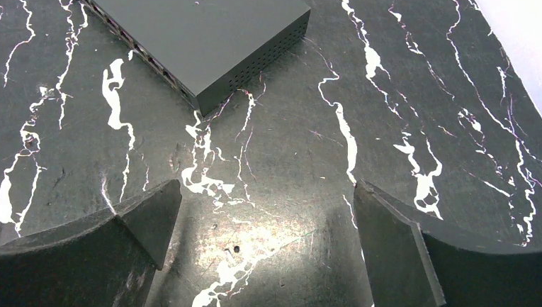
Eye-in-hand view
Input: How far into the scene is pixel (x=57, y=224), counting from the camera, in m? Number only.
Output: 0.167
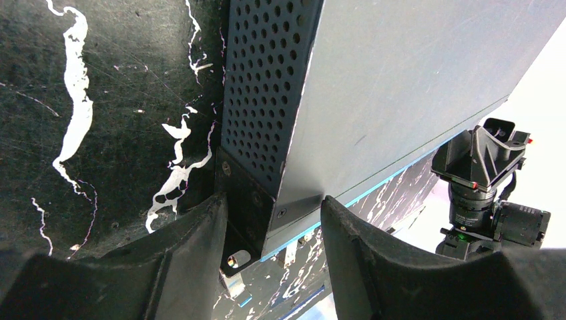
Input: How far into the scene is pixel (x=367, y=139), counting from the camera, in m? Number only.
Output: 0.146
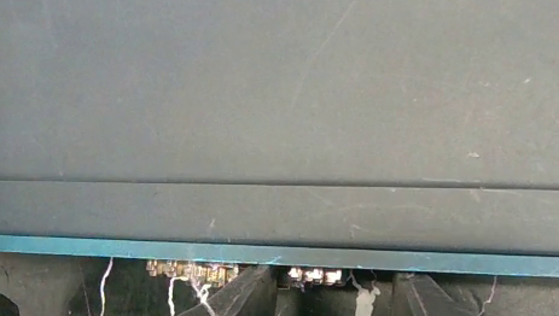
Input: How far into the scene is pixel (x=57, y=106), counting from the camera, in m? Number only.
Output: 0.163
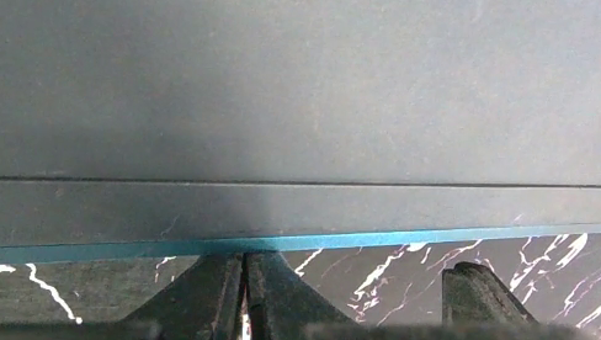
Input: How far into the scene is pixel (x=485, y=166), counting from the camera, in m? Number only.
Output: 0.127
